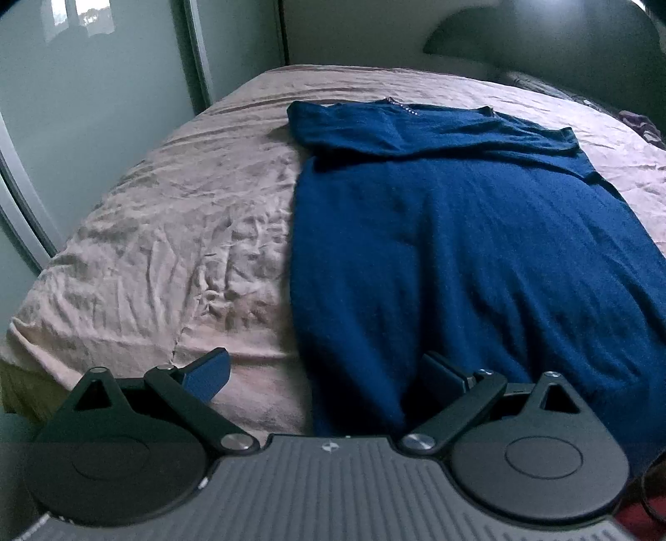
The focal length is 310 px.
What's the depth to the surface at (474, 113)? Tell me briefly. Answer: About 439 mm from the camera.
What's the difference between how far the surface at (252, 37) is and how far the surface at (505, 271) is from the camera? Tell me briefly. Answer: 869 mm behind.
Determine whether the surface at (520, 242) is located at a distance greater than 100 mm from the camera. Reply YES or NO. Answer: YES.
What is the depth value of the surface at (248, 42)? Tell me briefly. Answer: Its depth is about 1046 mm.
Between the surface at (159, 376) and the surface at (248, 42), what's the distance? Tell me briefly. Answer: Close to 1479 mm.
What's the depth to the surface at (206, 416)? Tell me briefly. Answer: 67 mm.
dist the surface at (206, 416) to the surface at (505, 271)? Tell me briefly. Answer: Around 202 mm, point to point.
How far away from the viewer does the surface at (159, 376) sit? Tell me briefly. Answer: Approximately 85 mm.
